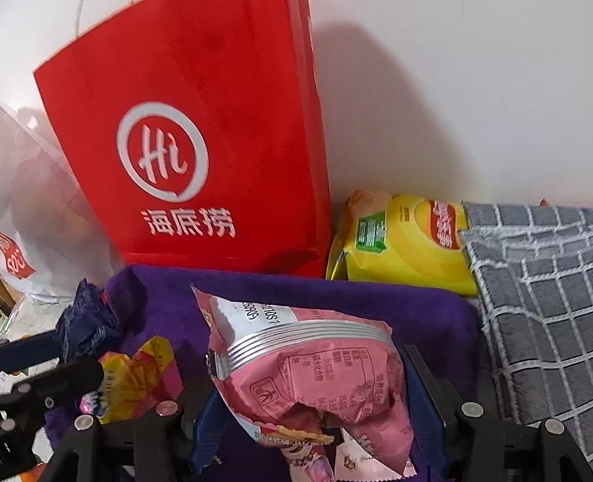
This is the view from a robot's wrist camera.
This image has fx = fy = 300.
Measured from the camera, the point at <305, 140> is 18 centimeters away.
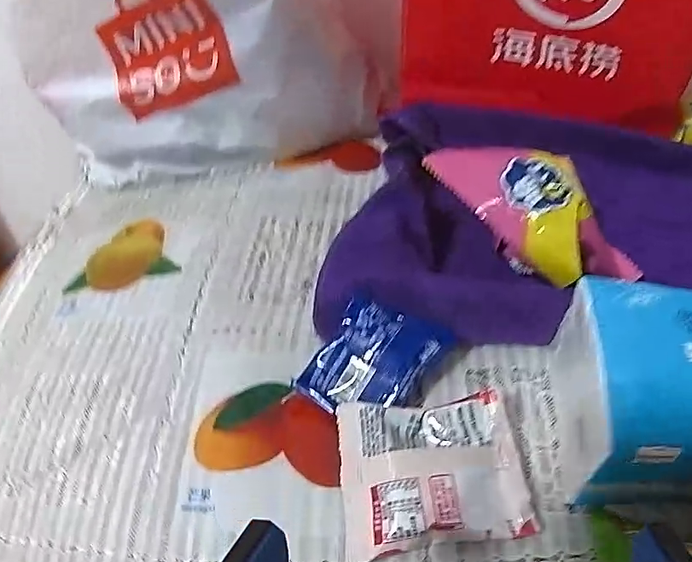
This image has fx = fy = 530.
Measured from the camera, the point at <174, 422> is 24 centimeters away.
